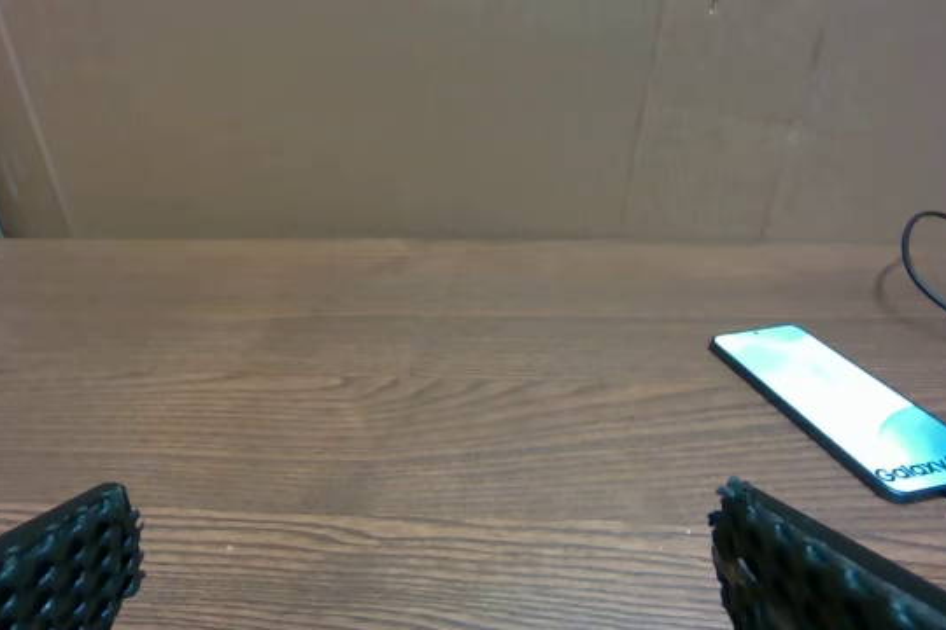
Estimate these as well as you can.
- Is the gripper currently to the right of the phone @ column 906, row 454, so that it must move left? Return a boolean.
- false
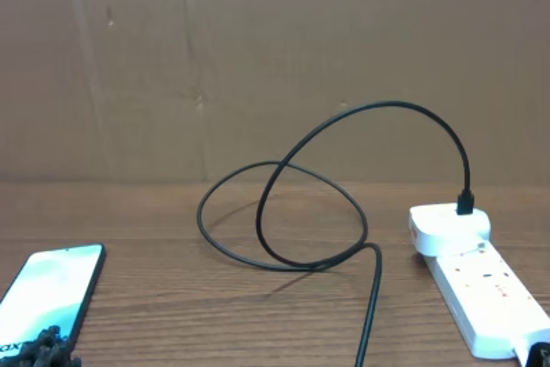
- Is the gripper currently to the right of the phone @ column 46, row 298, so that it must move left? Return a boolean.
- true
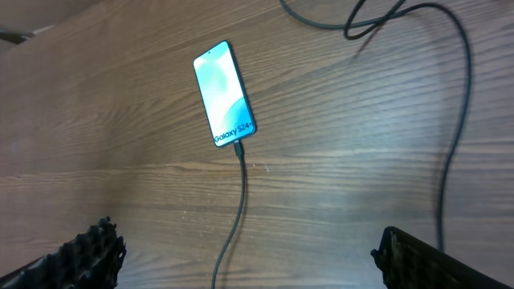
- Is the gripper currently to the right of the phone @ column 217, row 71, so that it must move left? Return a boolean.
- true
